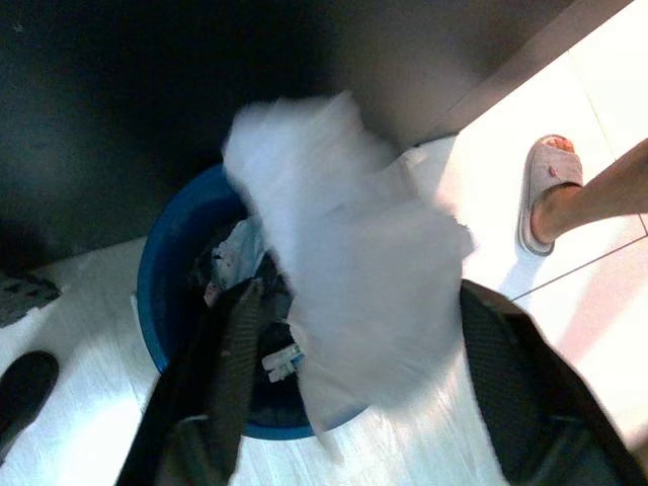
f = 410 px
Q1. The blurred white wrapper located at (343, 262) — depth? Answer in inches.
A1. Maybe 4.1 inches.

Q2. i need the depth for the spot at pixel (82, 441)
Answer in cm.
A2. Somewhere near 58.9 centimeters.

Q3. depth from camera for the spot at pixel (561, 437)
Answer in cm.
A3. It's roughly 6.9 centimeters from the lens.

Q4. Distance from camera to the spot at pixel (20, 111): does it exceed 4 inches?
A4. Yes

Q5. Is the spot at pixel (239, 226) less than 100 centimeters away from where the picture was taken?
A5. Yes

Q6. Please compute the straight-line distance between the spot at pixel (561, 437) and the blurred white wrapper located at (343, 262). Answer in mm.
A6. Somewhere around 58 millimeters.

